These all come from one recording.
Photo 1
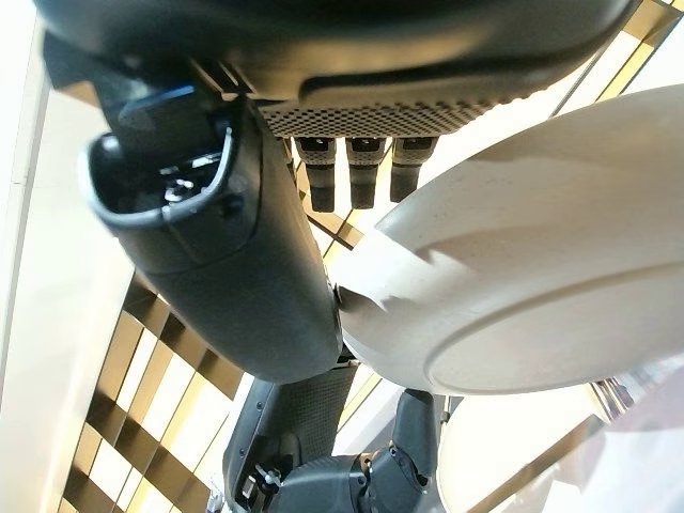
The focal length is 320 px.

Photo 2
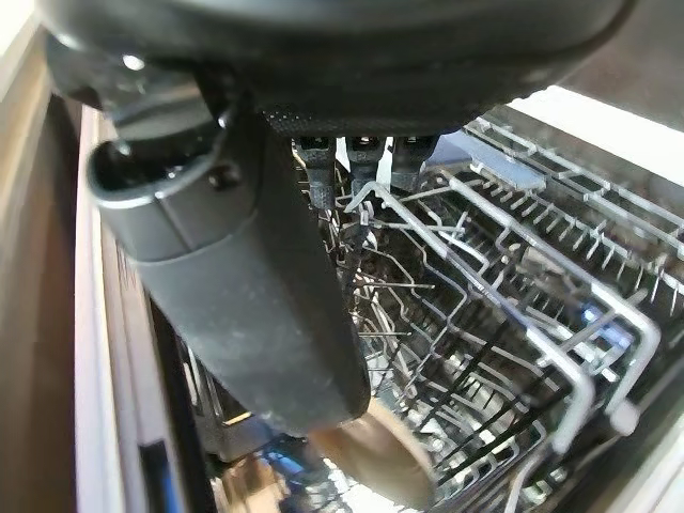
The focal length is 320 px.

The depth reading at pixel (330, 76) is 2 in.
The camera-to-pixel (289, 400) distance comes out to 3 in.
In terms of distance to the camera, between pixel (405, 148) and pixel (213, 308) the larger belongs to pixel (405, 148).
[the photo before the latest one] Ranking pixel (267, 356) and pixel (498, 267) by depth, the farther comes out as pixel (498, 267).
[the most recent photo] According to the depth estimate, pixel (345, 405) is 3 in from the camera.
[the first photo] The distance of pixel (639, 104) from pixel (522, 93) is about 2 in.
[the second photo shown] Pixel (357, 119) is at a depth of 3 in.
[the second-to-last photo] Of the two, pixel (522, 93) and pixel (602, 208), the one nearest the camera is pixel (522, 93).
